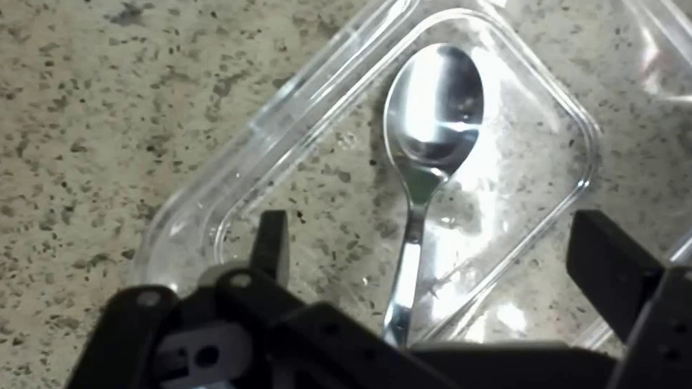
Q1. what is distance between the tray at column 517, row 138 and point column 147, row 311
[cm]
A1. Roughly 17.1 cm

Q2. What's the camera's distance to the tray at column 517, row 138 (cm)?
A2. Roughly 22.2 cm

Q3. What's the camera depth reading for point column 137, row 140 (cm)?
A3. Roughly 21.0 cm

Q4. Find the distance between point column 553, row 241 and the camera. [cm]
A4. Roughly 22.8 cm

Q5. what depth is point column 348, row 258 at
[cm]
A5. Roughly 22.1 cm

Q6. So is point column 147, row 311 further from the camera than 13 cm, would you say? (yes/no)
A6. No

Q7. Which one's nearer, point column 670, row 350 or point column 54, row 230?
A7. Point column 670, row 350

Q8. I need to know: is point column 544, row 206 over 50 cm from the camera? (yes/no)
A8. No

